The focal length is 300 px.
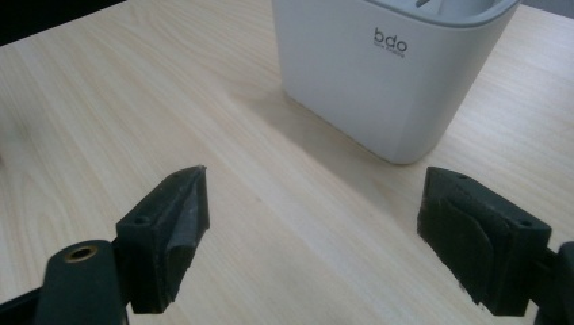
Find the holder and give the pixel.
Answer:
(385, 72)

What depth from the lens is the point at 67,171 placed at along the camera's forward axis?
243 mm

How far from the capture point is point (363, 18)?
0.521 feet

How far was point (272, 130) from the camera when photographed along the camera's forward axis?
0.256m

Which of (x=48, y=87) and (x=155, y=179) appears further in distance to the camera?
(x=48, y=87)

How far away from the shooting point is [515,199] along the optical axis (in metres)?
0.205

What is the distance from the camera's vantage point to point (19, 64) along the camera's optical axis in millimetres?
342

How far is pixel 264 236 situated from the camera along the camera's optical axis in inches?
7.81

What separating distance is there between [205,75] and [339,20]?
180 mm

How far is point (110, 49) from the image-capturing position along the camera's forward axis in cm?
35.1

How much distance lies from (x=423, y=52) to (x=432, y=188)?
8.7 centimetres

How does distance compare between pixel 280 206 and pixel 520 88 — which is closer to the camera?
pixel 280 206

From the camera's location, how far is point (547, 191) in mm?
208

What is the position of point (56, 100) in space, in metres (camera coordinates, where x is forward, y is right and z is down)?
(0.299, -0.236, -0.063)

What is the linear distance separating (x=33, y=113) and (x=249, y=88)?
216 millimetres

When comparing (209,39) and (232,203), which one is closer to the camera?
(232,203)

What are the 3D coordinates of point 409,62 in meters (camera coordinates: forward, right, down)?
(0.156, 0.065, -0.053)

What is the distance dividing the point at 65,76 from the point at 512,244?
1.337 ft
